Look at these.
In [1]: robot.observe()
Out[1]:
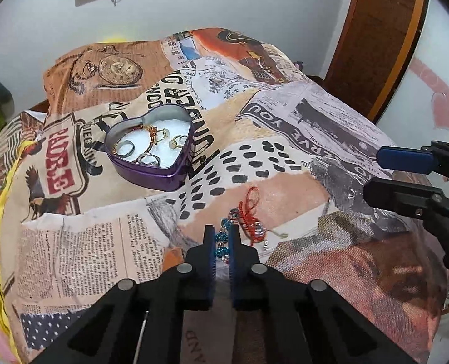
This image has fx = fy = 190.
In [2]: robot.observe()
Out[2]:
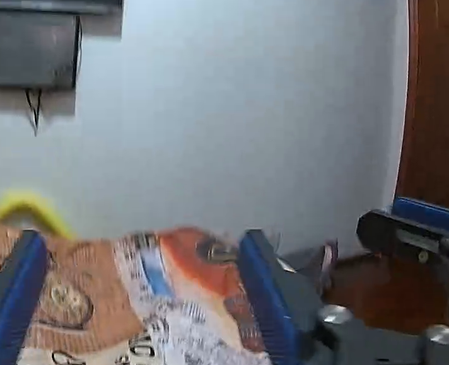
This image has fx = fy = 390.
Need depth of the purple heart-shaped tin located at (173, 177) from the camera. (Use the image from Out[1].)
173 millimetres
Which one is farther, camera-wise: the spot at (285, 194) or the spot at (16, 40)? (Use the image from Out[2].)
The spot at (285, 194)
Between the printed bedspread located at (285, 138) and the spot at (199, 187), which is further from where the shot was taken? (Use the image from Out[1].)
The printed bedspread located at (285, 138)
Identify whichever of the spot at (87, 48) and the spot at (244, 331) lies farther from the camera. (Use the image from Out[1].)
The spot at (87, 48)
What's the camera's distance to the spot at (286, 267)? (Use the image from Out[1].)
105 millimetres
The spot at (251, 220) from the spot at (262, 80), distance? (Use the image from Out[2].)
680 millimetres
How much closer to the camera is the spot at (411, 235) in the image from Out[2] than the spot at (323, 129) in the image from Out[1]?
67 millimetres
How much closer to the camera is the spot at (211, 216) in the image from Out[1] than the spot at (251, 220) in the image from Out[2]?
1792 millimetres
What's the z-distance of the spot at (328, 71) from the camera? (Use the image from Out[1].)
1619 millimetres
